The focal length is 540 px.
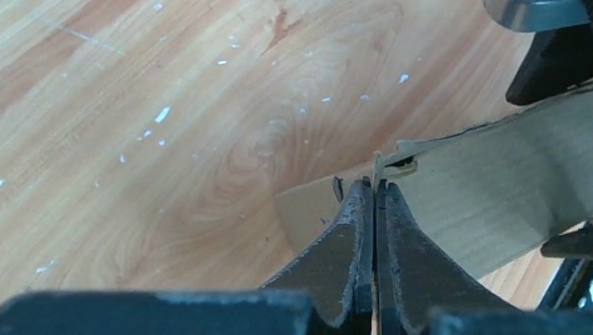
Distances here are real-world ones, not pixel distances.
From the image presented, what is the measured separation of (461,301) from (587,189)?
13.0cm

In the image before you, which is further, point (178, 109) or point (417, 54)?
point (417, 54)

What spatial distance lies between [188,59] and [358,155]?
3.78 inches

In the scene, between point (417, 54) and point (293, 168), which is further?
point (417, 54)

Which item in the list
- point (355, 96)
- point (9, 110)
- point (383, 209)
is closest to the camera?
point (383, 209)

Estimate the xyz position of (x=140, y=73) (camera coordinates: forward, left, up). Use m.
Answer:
(0.263, 0.071, 0.045)

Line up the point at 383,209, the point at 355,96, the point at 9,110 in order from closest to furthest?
the point at 383,209, the point at 9,110, the point at 355,96

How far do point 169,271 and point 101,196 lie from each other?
4.4 cm

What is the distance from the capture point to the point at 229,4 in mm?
278

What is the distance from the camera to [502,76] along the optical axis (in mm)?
304

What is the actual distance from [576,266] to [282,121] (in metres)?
0.19

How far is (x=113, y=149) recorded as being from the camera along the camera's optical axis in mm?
255

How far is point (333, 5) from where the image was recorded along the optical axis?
11.40 inches

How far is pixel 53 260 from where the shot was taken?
0.799ft

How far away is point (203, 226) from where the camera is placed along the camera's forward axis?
10.12 inches

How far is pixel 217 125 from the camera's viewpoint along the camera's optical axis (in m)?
0.27

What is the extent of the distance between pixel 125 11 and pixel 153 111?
51 millimetres

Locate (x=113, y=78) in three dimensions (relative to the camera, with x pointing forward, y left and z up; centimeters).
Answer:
(26.0, 8.2, 4.1)

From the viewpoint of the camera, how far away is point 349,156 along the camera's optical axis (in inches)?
10.90

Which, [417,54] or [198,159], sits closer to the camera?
[198,159]

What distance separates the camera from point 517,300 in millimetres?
281

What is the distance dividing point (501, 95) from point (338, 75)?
9.9cm

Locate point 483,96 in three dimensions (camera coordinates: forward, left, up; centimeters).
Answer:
(29.9, -10.8, 4.1)
